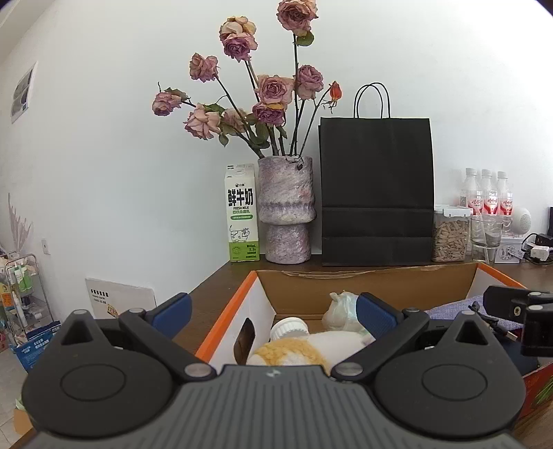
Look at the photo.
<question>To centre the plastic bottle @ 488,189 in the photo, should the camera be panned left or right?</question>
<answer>Right</answer>
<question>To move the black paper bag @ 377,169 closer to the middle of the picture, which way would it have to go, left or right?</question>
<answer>Left</answer>
